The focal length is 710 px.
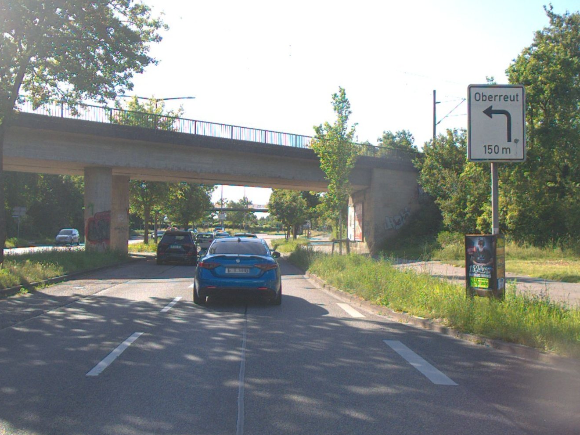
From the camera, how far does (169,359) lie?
27.6 ft

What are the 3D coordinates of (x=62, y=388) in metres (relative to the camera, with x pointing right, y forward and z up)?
(-2.16, 6.62, -1.54)

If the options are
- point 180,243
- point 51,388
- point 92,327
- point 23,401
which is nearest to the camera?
point 23,401

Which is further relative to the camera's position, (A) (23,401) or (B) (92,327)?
(B) (92,327)

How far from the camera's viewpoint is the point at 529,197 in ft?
117

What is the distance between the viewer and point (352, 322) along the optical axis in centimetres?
1263

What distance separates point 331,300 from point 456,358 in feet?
26.5

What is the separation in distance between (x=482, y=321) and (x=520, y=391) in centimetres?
362

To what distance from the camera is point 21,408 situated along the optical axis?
591 centimetres

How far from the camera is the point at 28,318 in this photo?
11.9 meters

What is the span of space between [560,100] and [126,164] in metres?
21.5

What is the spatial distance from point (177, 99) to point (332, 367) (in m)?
52.4

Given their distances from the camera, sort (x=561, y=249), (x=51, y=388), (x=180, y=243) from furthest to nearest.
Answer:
1. (x=561, y=249)
2. (x=180, y=243)
3. (x=51, y=388)

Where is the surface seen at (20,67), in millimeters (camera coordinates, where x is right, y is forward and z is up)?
(-7033, 18352, 3740)

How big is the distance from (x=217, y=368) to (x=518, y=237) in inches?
1222

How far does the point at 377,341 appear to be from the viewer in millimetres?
10388

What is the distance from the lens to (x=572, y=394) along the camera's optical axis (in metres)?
7.12

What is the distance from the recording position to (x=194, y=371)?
25.8 feet

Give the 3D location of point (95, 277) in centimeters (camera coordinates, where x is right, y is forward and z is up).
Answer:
(-619, 2237, -181)

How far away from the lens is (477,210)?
132ft

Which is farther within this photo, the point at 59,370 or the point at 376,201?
the point at 376,201

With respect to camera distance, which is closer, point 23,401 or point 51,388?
point 23,401

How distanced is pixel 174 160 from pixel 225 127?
340 centimetres
